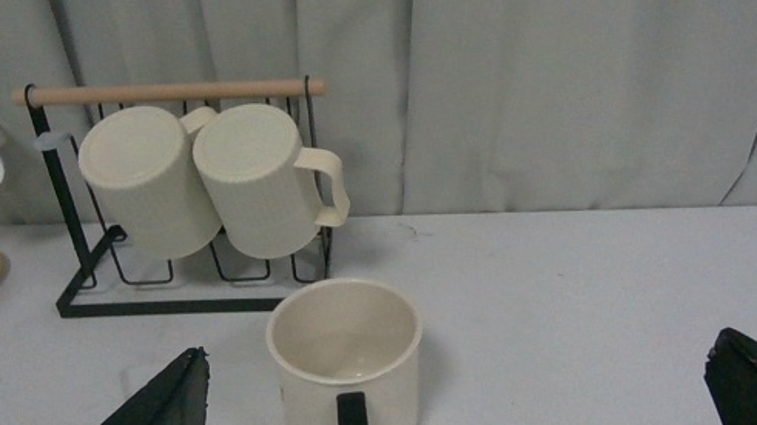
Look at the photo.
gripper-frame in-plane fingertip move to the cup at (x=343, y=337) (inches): left 1.5, then down 8.8
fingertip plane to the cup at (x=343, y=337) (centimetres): 25.7
